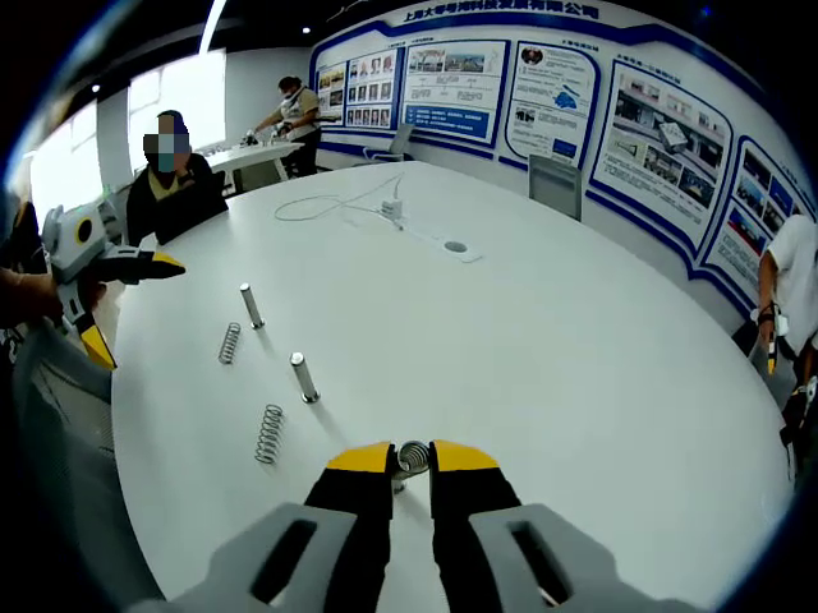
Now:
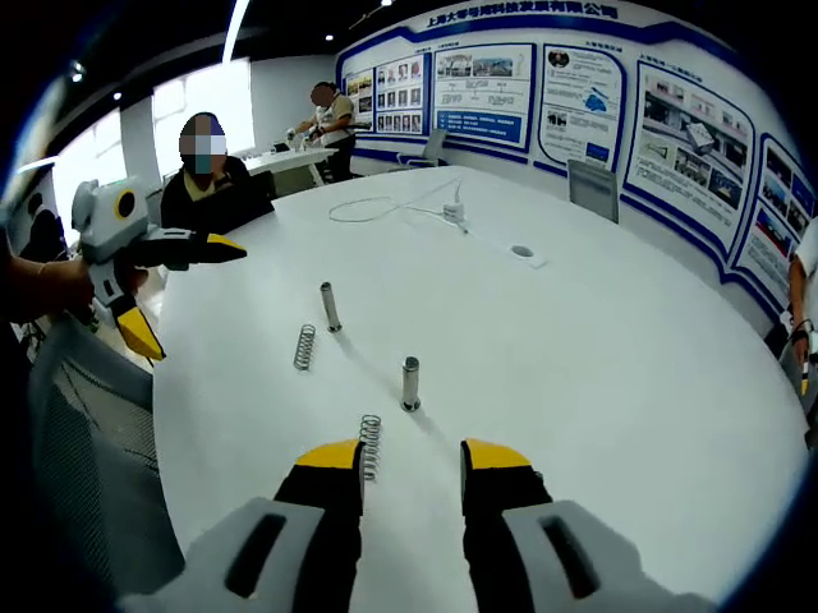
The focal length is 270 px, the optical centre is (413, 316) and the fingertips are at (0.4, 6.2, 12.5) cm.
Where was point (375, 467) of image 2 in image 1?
[274, 452]
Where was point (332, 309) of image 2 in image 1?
[254, 308]
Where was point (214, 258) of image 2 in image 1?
[159, 274]
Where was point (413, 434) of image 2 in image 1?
[313, 426]
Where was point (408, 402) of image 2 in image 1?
[308, 395]
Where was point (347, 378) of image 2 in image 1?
[263, 372]
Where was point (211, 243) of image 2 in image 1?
[156, 261]
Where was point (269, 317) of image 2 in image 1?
[206, 315]
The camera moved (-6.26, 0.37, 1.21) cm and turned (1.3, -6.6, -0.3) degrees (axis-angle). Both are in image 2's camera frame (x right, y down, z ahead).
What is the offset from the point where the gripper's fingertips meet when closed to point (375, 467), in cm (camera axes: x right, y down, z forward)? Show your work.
Match in image 1: (274, 452)
Lens distortion: too large to triangulate
Depth: about 17.7 cm
Right of the camera: about -2.9 cm
Down from the camera: about 11.2 cm
From the fingertips = (right, down, depth) - fingertips = (-2.9, 11.2, 17.7) - (0.4, 6.2, 12.5) = (-3.3, 5.0, 5.2) cm
Between the fingers? no
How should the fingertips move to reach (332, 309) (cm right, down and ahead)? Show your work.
Match in image 1: (254, 308)
Lens distortion: too large to triangulate
Depth: about 27.0 cm
Right of the camera: about -8.4 cm
Down from the camera: about -0.7 cm
From the fingertips = (right, down, depth) - fingertips = (-8.4, -0.7, 27.0) - (0.4, 6.2, 12.5) = (-8.8, -6.9, 14.5) cm
Between the fingers? no
